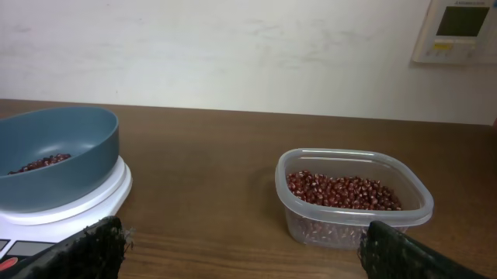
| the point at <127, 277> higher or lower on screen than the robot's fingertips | lower |
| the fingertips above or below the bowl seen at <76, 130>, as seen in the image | below |
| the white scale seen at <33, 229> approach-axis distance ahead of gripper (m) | 0.132 |
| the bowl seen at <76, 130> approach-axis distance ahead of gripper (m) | 0.266 |
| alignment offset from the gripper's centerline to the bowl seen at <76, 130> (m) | 0.252 left and 0.070 down |
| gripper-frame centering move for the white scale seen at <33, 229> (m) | 0.231 left and 0.130 down |
